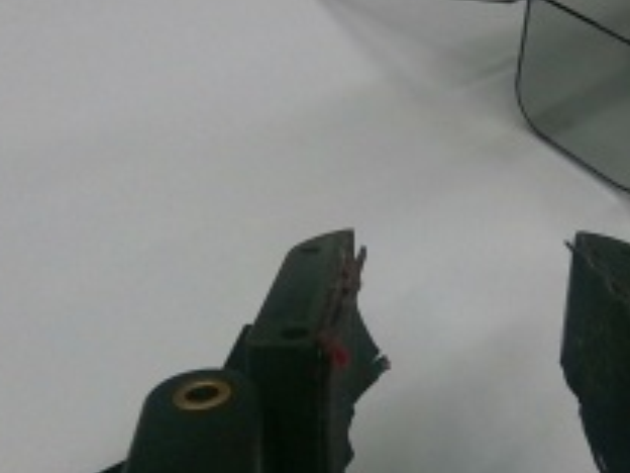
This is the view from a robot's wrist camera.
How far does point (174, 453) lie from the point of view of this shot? 6.5cm.
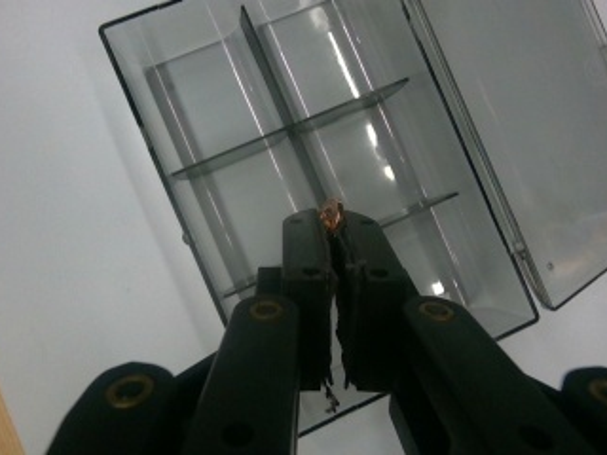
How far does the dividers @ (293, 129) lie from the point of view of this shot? 19.3cm.
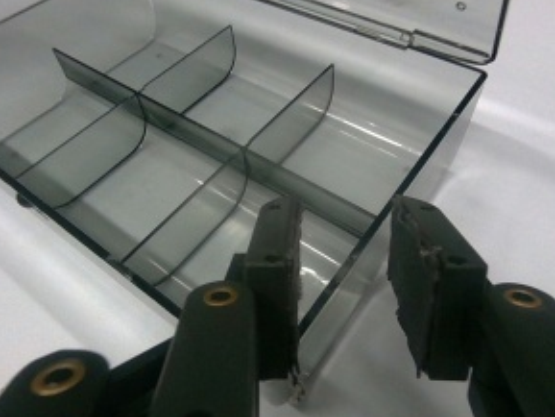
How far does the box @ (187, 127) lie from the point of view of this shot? 16.9cm.
